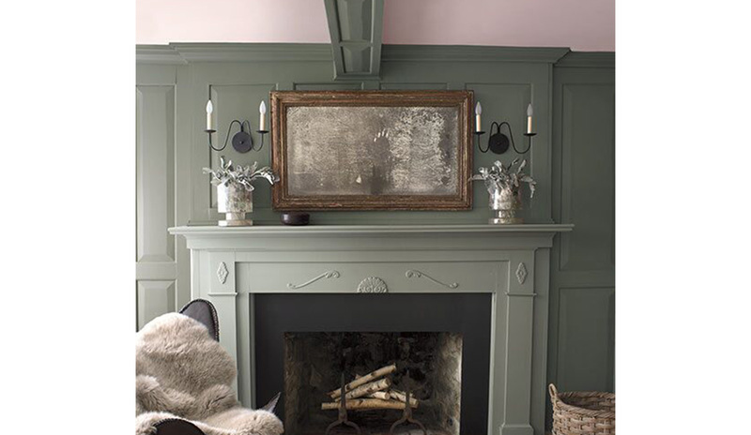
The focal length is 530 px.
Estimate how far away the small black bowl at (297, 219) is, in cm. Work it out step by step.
Edges: (281, 219), (310, 219)
Physical span: about 15.9 cm
Span in the image = 310 - 281 = 29 px
Distance from the camera = focal length * physical span / span in the image = 530 * 15.9 / 29 = 290.6 cm
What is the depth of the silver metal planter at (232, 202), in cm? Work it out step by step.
Edges: (234, 183), (234, 226)
Physical span: about 23.7 cm
Span in the image = 226 - 183 = 43 px
Distance from the camera = focal length * physical span / span in the image = 530 * 23.7 / 43 = 292.1 cm
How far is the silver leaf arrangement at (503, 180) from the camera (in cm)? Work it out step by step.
Edges: (470, 177), (536, 182)
Physical span: about 36.8 cm
Span in the image = sqrt((536 - 470)^2 + (182 - 177)^2) = 66 px
Distance from the camera = focal length * physical span / span in the image = 530 * 36.8 / 66 = 295.5 cm
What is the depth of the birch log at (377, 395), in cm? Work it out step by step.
Edges: (366, 396), (390, 398)
Physical span: about 14.3 cm
Span in the image = sqrt((390 - 366)^2 + (398 - 396)^2) = 24 px
Distance from the camera = focal length * physical span / span in the image = 530 * 14.3 / 24 = 315.8 cm
